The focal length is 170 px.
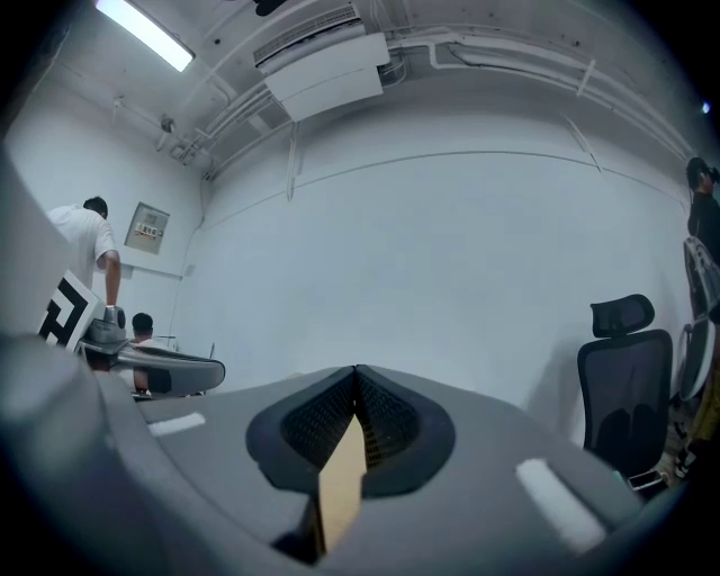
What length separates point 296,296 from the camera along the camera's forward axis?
3.584ft

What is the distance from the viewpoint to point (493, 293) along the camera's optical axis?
0.725 metres

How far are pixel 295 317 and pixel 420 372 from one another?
810 mm

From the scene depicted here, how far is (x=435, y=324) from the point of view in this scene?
79.3 cm

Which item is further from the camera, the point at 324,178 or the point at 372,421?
the point at 324,178

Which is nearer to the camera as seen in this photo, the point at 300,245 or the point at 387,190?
the point at 387,190

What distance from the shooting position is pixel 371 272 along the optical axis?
3.117 ft

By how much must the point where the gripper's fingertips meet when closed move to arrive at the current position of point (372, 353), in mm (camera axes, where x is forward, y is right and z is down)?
(758, 90, 318)

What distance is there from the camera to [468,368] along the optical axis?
699 millimetres

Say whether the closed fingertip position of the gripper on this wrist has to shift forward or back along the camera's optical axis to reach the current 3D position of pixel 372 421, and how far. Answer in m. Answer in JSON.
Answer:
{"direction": "back", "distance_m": 0.024}

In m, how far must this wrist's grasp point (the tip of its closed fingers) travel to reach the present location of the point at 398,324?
0.794

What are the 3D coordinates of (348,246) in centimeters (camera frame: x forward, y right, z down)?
(102.9, -5.5, -22.6)

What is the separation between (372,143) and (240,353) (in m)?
2.048

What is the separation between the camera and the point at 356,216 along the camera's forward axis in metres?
1.052

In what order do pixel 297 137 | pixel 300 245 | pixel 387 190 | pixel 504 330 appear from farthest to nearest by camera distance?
1. pixel 297 137
2. pixel 300 245
3. pixel 387 190
4. pixel 504 330

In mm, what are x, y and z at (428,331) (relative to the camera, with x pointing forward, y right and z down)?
(800, 353, 237)

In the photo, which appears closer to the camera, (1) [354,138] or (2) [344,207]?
(2) [344,207]

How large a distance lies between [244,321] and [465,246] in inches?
64.38

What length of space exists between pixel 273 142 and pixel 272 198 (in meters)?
1.019

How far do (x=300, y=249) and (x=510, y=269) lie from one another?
127.6 cm

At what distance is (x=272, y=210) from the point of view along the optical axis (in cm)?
133.6

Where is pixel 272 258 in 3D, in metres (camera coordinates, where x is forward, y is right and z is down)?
(1.230, -0.650, -0.198)

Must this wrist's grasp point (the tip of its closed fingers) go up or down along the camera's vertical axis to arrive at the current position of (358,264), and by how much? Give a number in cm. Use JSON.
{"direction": "up", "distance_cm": 16.3}

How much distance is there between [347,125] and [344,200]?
97.8 cm

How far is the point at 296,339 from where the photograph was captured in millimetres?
1038

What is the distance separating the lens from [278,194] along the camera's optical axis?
4.434ft

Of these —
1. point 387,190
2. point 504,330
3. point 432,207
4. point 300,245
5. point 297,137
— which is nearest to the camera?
point 504,330
